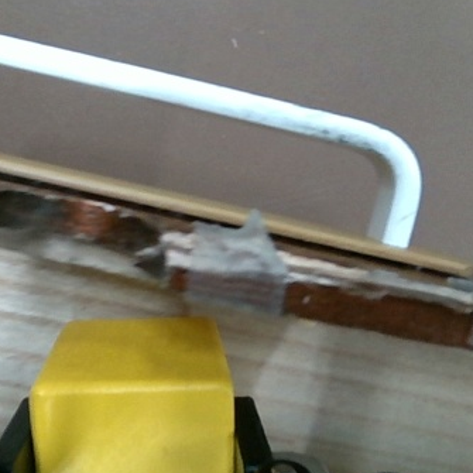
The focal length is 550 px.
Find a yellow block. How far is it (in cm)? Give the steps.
Location: (132, 398)
Edges: (34, 439), (233, 439)
Size in pixels = 233 − 34 = 199 px
Real size ≈ 4.7 cm
Depth = focal length × real size ÷ size in pixels = 550 × 4.7 ÷ 199 = 13.0 cm
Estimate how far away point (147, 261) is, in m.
0.12
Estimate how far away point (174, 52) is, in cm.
28.0
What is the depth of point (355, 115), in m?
0.29
